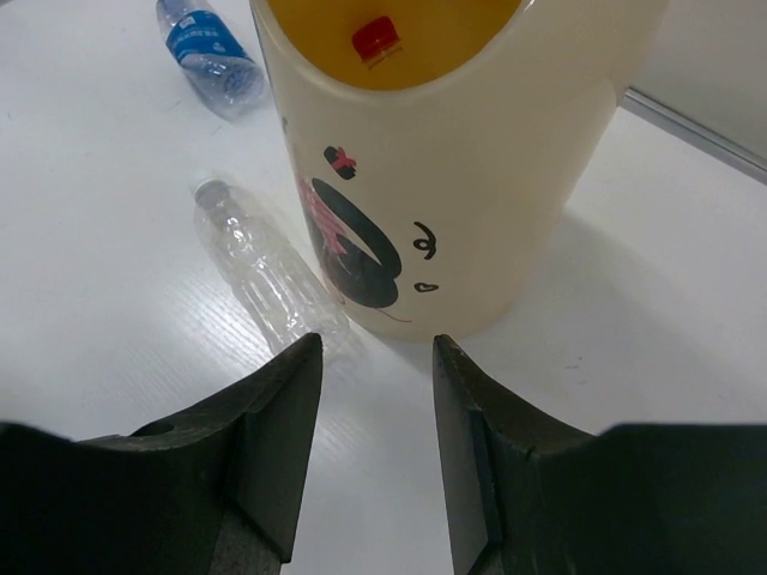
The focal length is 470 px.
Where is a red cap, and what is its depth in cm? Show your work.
Location: (374, 38)
Edge pixels: (355, 50), (393, 26)
Size in pixels = √((393 - 355)² + (50 - 26)²) = 45 px
Actual size ≈ 3.1 cm
Distance = focal length · actual size / size in pixels = 470 · 3.1 / 45 = 32.4 cm
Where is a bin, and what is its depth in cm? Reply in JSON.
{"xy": [481, 180], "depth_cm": 21.0}
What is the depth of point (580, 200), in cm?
46.9
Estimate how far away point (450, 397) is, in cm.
10.3
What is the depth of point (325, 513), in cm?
34.7
